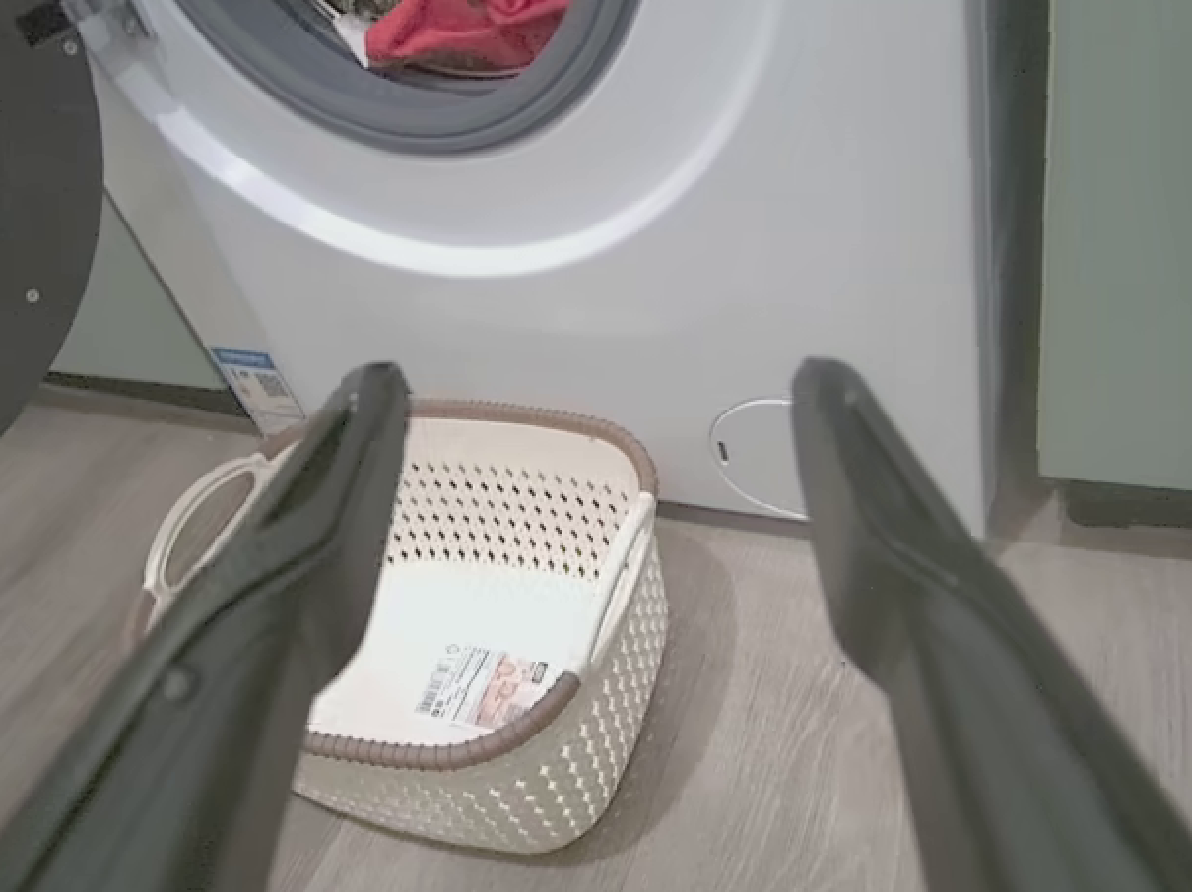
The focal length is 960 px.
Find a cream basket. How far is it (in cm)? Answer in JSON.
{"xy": [519, 597], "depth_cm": 72.1}
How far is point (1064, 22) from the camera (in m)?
0.423
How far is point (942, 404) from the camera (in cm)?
57.1
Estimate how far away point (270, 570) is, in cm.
8.0
